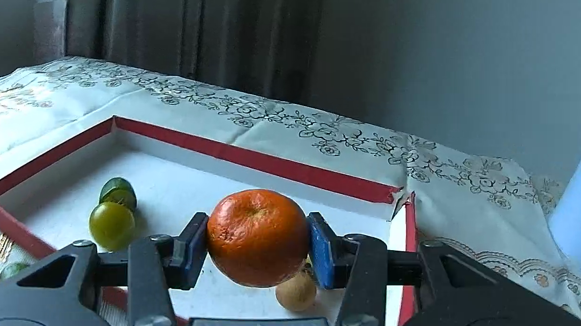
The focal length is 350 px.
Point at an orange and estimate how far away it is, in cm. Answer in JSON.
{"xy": [259, 242], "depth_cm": 11.0}
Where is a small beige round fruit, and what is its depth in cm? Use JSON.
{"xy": [296, 295], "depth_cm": 20.6}
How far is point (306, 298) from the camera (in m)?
0.21
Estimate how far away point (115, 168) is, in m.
0.34
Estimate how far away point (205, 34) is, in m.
0.94
